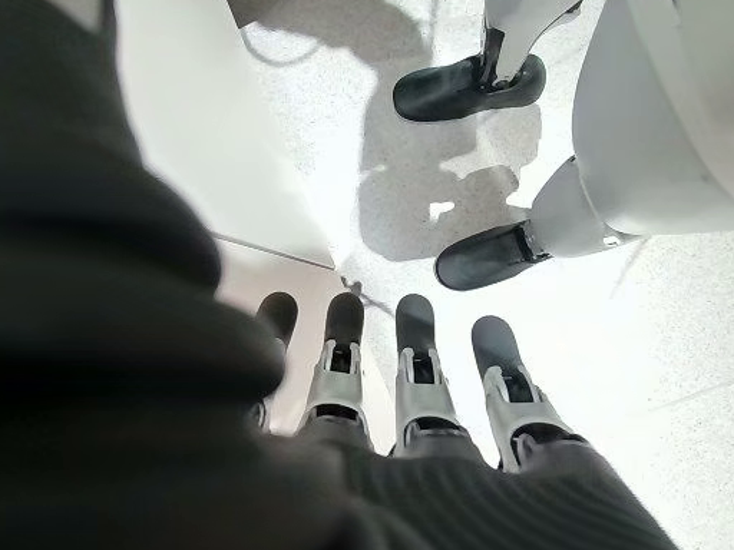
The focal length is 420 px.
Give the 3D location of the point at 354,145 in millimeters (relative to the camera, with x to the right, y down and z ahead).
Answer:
(-18, -173, 586)

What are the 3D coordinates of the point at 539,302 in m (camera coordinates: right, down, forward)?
(0.208, 0.035, 0.535)

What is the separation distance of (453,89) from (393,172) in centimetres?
11.9

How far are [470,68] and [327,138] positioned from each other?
0.636ft

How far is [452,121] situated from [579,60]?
0.164m

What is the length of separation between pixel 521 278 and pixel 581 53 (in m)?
0.287

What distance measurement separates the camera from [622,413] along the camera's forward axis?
0.507 metres

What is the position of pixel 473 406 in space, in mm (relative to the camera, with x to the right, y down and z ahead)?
(132, 164, 533)

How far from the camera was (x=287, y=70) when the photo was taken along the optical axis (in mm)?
607

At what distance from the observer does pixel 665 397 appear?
1.658 feet

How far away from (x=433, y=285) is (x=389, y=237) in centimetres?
8.6

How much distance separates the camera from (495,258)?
1.689ft

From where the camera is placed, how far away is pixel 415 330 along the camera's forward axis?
12.3 centimetres

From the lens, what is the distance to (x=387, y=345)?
0.549m

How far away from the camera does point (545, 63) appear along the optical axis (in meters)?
0.568

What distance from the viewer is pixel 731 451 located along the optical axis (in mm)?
488

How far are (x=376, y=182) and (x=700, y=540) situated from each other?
559 millimetres

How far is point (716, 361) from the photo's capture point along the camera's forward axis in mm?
506
